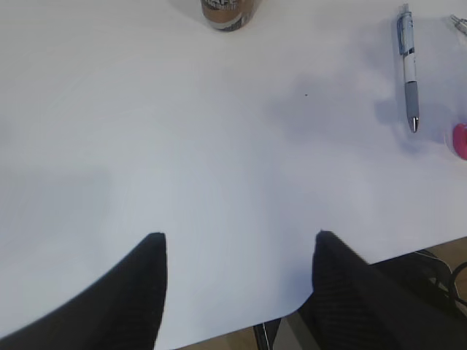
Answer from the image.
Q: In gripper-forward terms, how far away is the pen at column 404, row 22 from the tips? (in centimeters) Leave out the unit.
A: 33.6
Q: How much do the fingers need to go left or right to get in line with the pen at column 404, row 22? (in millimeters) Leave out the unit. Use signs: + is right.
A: 186
